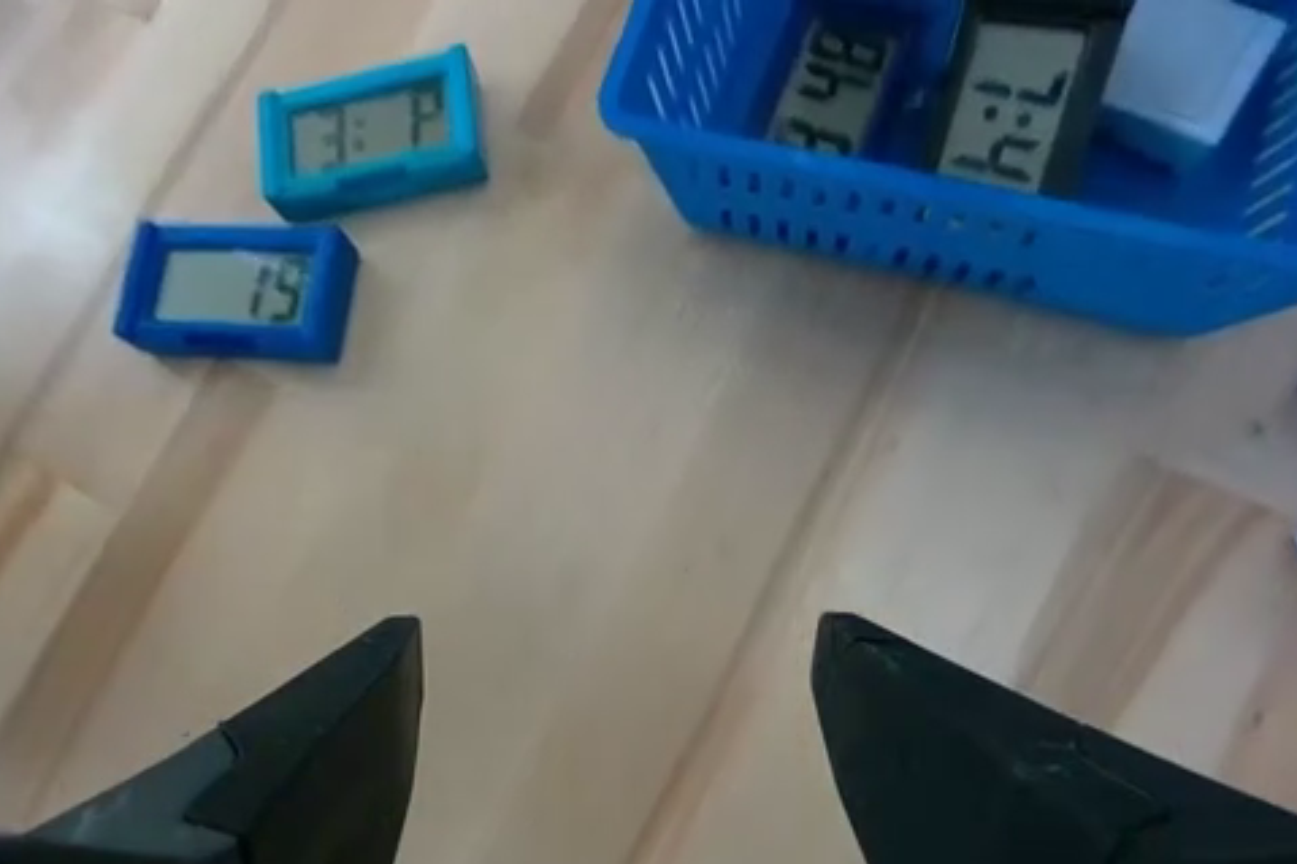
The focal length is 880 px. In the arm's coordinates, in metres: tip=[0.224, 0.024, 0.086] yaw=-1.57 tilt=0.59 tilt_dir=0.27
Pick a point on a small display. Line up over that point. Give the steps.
Small display: pixel (835, 93)
Spot straight below the gripper: (664, 668)
Error right in the image ~ 0.047 m
Error up in the image ~ 0.141 m
Image right, in the arm's axes = (cos(yaw), sin(yaw)) = (cos(-1.57), sin(-1.57)) = (0.001, -1.000)
Image up, in the arm's axes = (-sin(yaw), cos(yaw)) = (1.000, 0.001)
Move = error right * image right + error up * image up = 0.047 * (0.001, -1.000) + 0.141 * (1.000, 0.001) = (0.141, -0.047) m
Target = tip + move = (0.224, 0.024) + (0.141, -0.047) = (0.365, -0.023) m
Distance to move = sqrt(0.141**2 + (-0.047)**2) = 0.149 m
Lined up already (within 0.02 m)? 0.149 >= 0.02, so no
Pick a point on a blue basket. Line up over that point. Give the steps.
Blue basket: pixel (1171, 255)
Spot straight below the gripper: (664, 668)
Error right in the image ~ 0.098 m
Error up in the image ~ 0.073 m
Image right, in the arm's axes = (cos(yaw), sin(yaw)) = (cos(-1.57), sin(-1.57)) = (0.001, -1.000)
Image up, in the arm's axes = (-sin(yaw), cos(yaw)) = (1.000, 0.001)
Move = error right * image right + error up * image up = 0.098 * (0.001, -1.000) + 0.073 * (1.000, 0.001) = (0.073, -0.098) m
Target = tip + move = (0.224, 0.024) + (0.073, -0.098) = (0.297, -0.074) m
Distance to move = sqrt(0.073**2 + (-0.098)**2) = 0.122 m
Lined up already (within 0.02 m)? 0.122 >= 0.02, so no
